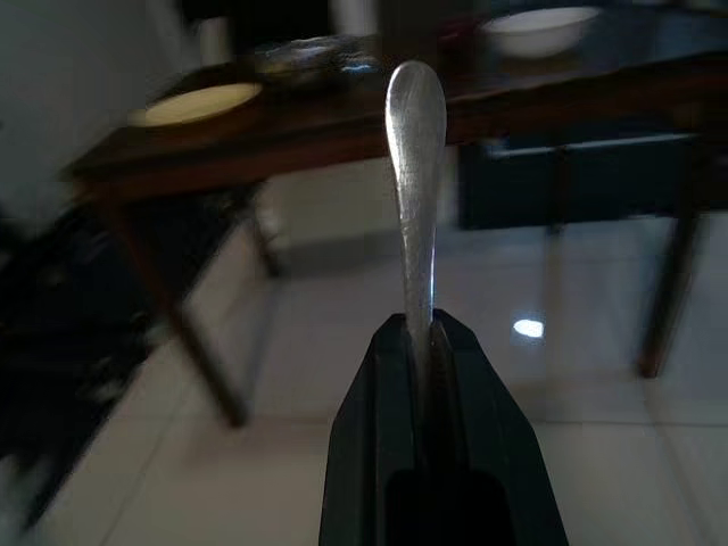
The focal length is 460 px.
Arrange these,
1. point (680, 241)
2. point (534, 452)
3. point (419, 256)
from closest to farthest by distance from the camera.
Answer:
1. point (534, 452)
2. point (419, 256)
3. point (680, 241)

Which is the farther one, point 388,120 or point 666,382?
point 666,382

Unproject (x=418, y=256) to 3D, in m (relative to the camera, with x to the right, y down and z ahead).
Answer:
(0.011, -0.001, 0.098)

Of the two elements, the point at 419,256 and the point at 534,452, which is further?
the point at 419,256

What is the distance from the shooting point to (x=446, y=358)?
0.084 metres

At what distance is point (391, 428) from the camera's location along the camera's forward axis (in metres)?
0.070

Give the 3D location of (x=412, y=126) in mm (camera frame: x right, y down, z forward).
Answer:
(11, -31, 108)

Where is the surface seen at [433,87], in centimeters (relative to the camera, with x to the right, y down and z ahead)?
(1.7, -4.2, 11.3)

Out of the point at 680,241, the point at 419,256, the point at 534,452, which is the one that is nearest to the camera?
the point at 534,452

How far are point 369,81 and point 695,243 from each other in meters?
0.607

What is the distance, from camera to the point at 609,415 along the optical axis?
889mm

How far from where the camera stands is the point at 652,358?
92.9cm

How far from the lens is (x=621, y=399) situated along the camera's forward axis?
0.911 metres

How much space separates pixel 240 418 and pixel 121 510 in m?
0.294

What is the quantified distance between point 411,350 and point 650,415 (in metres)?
0.989

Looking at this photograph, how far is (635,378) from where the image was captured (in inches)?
37.23

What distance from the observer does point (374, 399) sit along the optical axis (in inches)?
2.94

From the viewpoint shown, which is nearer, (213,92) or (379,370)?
(379,370)

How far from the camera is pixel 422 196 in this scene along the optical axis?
0.338 ft

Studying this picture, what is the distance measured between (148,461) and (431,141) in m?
1.167

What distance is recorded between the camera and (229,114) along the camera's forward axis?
2.553 feet

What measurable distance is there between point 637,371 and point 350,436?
1069mm
